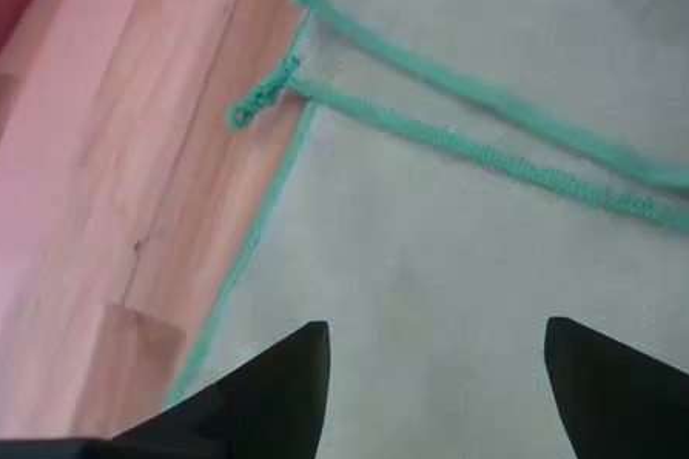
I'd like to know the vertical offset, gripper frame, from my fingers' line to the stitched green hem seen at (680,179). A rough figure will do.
It's 26 millimetres up.
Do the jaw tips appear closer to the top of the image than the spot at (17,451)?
Yes.
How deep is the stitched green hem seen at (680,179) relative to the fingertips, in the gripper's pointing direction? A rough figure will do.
Roughly 50 millimetres ahead of the tips.
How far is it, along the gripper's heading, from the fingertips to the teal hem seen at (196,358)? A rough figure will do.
Something like 59 millimetres.
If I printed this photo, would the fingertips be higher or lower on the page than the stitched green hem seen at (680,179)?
In the photo, the fingertips appear lower than the stitched green hem seen at (680,179).
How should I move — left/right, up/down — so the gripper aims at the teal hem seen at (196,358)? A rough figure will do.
I'd say 79 millimetres left and 41 millimetres down.
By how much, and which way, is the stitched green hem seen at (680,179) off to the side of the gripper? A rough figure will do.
77 millimetres right or so.
